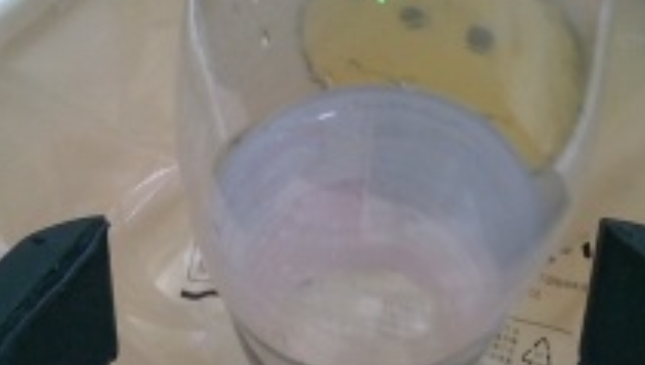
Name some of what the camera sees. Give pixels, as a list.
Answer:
- bottle [382,213]

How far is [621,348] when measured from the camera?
89 millimetres

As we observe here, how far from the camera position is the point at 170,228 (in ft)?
0.87

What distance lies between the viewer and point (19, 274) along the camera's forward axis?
7.8cm

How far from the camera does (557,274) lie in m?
0.26

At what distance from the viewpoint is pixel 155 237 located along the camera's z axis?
261mm

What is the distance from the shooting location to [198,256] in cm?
26.3

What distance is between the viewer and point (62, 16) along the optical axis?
0.15m
